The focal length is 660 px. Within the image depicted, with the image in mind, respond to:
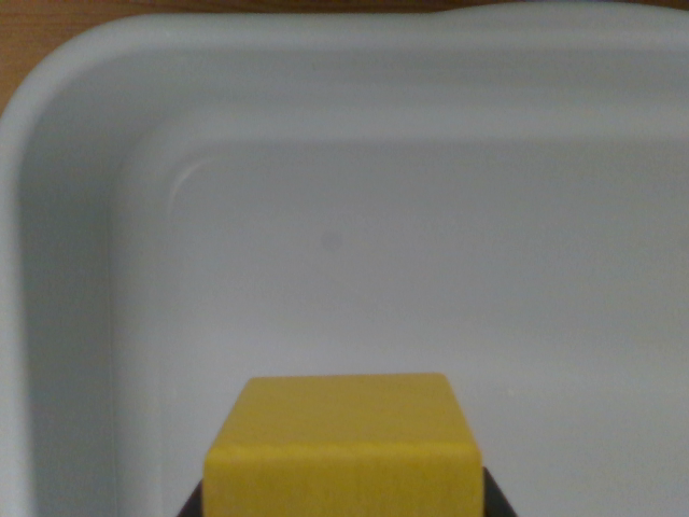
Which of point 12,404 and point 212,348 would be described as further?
point 212,348

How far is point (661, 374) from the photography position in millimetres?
458

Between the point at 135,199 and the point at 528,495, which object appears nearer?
the point at 135,199

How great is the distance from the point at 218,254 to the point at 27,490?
179mm

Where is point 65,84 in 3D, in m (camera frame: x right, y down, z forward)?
(-0.141, -0.090, 0.329)

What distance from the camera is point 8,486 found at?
358mm

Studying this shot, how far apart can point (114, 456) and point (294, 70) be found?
11.29 inches

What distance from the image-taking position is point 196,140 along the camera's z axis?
437 mm

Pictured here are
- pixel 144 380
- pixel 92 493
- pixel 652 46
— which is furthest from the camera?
pixel 144 380

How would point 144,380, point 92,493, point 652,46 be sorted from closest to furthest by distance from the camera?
point 652,46
point 92,493
point 144,380

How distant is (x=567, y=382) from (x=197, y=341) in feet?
0.85

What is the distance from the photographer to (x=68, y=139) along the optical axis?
361 mm

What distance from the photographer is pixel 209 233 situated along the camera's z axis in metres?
0.45

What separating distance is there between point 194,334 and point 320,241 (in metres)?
0.11

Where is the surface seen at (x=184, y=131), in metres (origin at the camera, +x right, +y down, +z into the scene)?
(-0.108, -0.088, 0.434)

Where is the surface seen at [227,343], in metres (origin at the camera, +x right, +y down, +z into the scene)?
(-0.084, 0.054, 0.456)

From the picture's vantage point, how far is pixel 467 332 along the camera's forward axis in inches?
17.92

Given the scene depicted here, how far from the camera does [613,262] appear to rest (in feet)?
1.47

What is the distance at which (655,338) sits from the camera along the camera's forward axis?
45.5 centimetres

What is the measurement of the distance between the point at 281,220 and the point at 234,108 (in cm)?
7.9

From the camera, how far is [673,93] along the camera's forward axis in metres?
0.43

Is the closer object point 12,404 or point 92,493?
point 12,404

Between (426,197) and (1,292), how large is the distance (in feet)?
0.85
